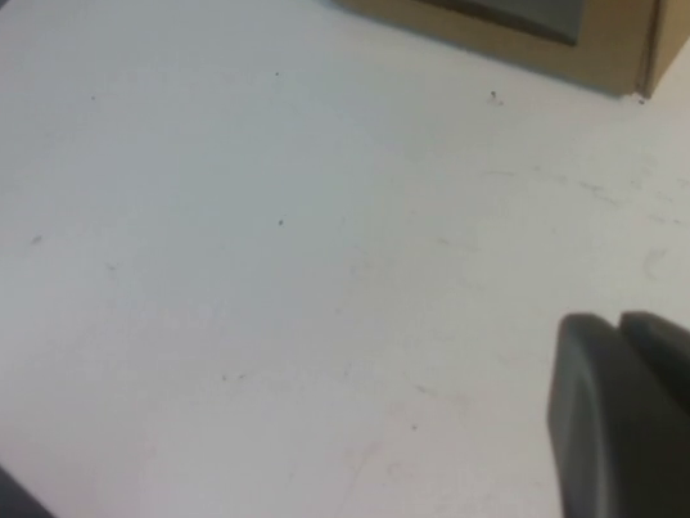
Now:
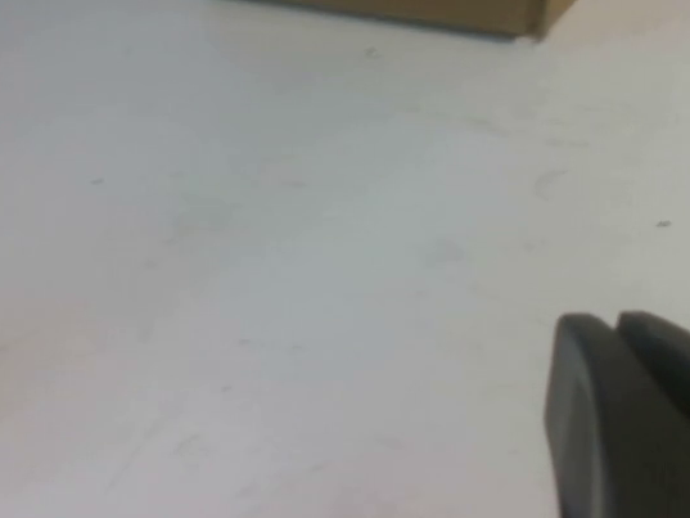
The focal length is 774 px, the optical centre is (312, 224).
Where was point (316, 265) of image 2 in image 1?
[455, 334]
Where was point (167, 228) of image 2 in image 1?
[335, 287]
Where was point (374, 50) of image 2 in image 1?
[494, 94]
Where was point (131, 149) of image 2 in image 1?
[295, 199]
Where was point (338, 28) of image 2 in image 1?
[460, 63]
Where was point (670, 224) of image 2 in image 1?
out of view
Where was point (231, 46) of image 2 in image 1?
[366, 79]
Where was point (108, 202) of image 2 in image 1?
[285, 256]
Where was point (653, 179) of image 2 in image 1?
out of view
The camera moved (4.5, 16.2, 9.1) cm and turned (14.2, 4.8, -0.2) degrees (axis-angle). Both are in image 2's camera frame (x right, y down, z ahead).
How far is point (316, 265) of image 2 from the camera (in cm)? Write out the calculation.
Same point in image 1: (455, 334)
Lens distortion: small
With the camera's turn undone = (455, 334) rotated by (-14.2, -4.8, 0.2) degrees = (395, 539)
Disparity in y = 539 − 265 = 274 px
Pixels from centre = 539 − 224 = 315 px
Depth = (focal length × move down − pixels from centre × move ahead) / disparity = (774 × 16.2 − 315 × 9.1) / 274 = (12538.8 − 2866.5) / 274 = 9672.3 / 274 = 35.3 cm
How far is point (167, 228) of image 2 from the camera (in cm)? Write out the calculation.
Same point in image 1: (335, 287)
Lens distortion: small
With the camera's turn undone = (335, 287) rotated by (-14.2, -4.8, 0.2) degrees = (269, 489)
Disparity in y = 489 − 228 = 261 px
Pixels from centre = 489 − 224 = 265 px
Depth = (focal length × move down − pixels from centre × move ahead) / disparity = (774 × 16.2 − 265 × 9.1) / 261 = (12538.8 − 2411.5) / 261 = 10127.3 / 261 = 38.8 cm
